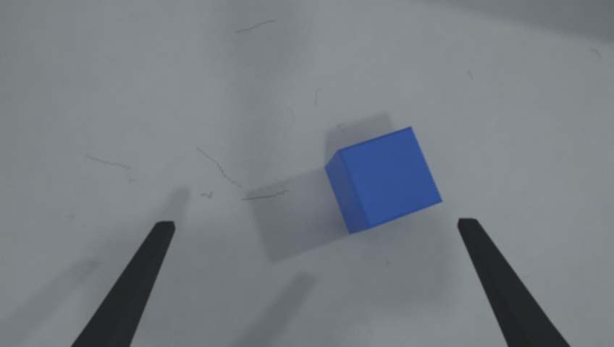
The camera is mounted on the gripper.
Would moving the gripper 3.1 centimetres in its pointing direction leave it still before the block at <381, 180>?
No

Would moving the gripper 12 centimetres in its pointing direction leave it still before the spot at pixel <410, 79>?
No

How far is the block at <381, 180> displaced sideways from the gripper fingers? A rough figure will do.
Best guess: 2 centimetres right.

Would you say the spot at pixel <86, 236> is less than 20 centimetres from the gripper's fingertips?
Yes

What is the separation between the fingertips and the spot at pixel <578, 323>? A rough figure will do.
Something like 13 centimetres.

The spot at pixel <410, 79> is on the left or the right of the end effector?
Right, that's it.

